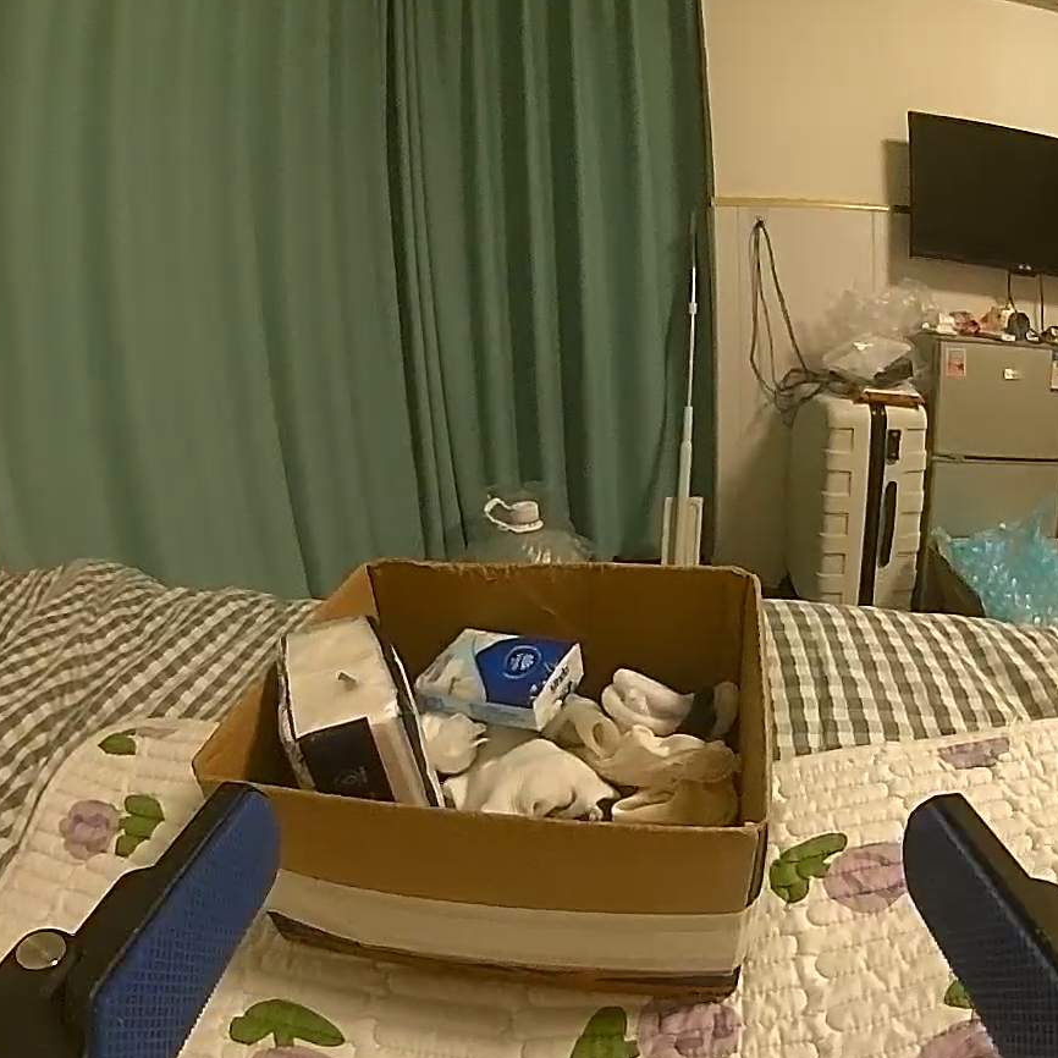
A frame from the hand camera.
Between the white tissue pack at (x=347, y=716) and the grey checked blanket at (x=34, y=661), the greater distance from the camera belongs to the grey checked blanket.
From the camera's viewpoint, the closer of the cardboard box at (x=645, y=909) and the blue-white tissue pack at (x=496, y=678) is the cardboard box.
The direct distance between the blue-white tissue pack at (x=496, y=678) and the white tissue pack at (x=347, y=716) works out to 105 mm.
